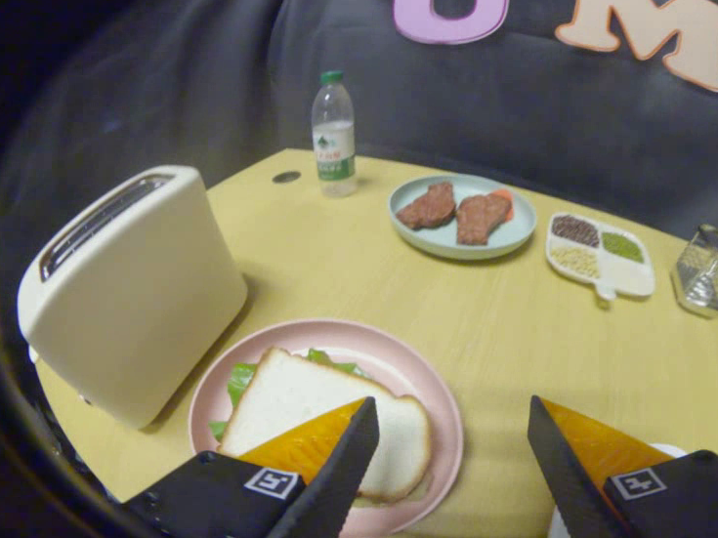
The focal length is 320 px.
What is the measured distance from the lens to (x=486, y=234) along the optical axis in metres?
0.383

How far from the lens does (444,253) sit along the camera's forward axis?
14.15 inches

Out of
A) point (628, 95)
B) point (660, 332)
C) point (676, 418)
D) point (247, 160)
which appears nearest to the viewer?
point (676, 418)

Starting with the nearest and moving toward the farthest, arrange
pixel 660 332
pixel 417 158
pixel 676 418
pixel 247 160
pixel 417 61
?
pixel 676 418, pixel 660 332, pixel 417 61, pixel 417 158, pixel 247 160

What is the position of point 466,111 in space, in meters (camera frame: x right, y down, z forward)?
(0.202, -0.398, 0.594)

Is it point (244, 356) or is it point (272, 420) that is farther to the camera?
point (244, 356)

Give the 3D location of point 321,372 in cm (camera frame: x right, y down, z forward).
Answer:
(-3.2, 8.6, 22.8)

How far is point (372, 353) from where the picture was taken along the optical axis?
253mm

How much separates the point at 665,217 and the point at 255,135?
1.020 metres

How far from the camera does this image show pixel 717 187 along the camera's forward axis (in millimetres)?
300

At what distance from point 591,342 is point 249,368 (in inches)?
12.85

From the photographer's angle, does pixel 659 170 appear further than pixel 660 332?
Yes

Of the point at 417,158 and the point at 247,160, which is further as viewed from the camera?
the point at 247,160

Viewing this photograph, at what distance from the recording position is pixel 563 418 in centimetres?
9.5

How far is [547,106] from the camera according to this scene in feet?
1.561

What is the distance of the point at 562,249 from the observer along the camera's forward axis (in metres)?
0.349

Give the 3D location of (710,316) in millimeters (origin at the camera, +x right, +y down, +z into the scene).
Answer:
(456, 72, 227)

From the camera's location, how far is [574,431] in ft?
0.275

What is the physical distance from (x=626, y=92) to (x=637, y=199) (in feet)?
0.869

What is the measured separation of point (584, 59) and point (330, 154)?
49.8cm

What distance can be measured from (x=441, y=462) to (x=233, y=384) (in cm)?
17.6

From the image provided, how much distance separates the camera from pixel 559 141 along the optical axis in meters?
0.506

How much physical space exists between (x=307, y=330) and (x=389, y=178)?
0.413 m
